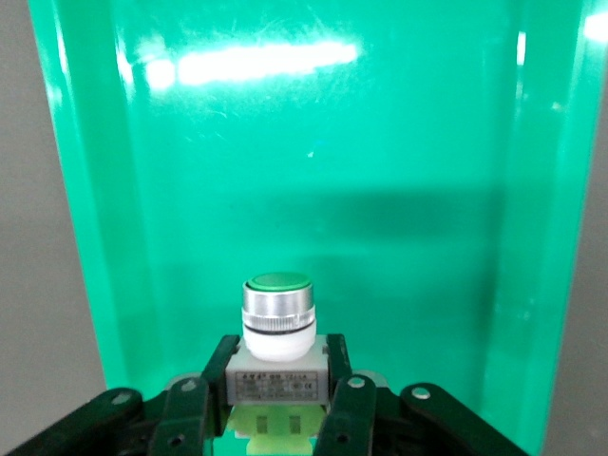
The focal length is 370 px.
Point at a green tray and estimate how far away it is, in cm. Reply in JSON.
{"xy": [391, 151], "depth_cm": 20.6}
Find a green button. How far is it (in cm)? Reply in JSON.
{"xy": [275, 280], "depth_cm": 14.4}
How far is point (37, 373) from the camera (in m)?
0.259
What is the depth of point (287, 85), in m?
0.200
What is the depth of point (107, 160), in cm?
19.9
